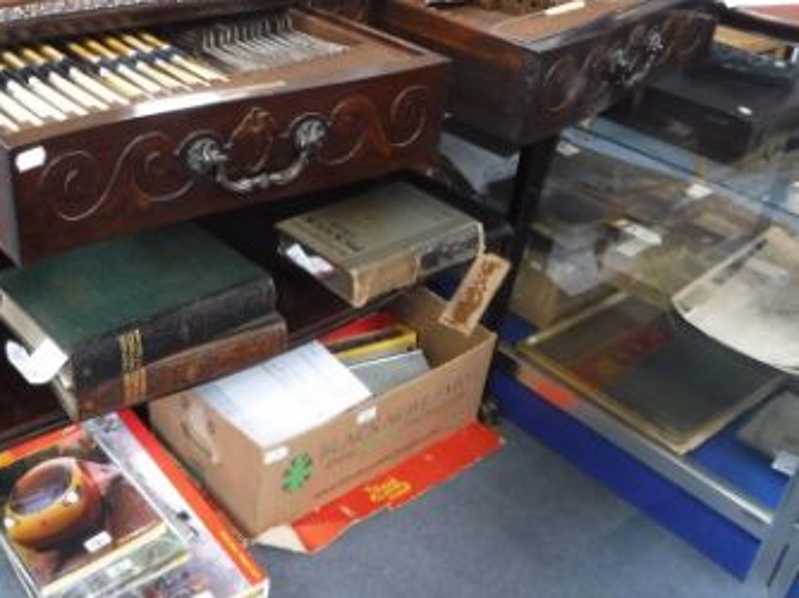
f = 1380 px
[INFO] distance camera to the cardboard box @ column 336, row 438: 2.0 metres
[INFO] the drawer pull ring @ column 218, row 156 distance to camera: 1.4 metres
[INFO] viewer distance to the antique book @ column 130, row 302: 1.7 metres
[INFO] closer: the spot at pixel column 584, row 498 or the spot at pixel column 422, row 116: the spot at pixel column 422, row 116
